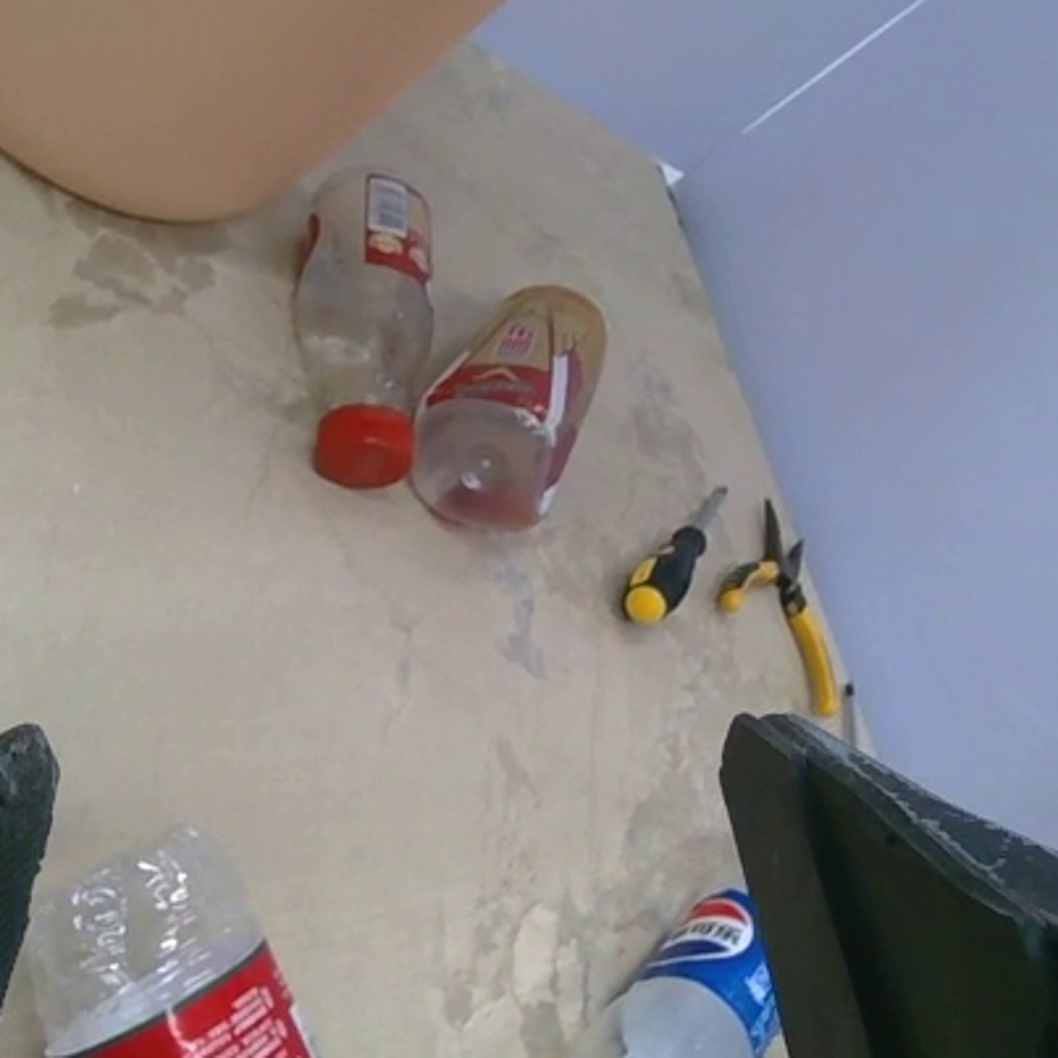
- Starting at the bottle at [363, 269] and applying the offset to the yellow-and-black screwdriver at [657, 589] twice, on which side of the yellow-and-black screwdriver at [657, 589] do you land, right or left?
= right
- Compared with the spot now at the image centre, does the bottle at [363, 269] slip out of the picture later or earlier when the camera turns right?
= earlier
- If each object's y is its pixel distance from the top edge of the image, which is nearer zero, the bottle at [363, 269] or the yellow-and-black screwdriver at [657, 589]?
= the bottle
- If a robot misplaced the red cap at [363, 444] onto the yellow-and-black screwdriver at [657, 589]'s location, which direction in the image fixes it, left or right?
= left
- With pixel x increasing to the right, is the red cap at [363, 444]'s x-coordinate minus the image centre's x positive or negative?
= negative
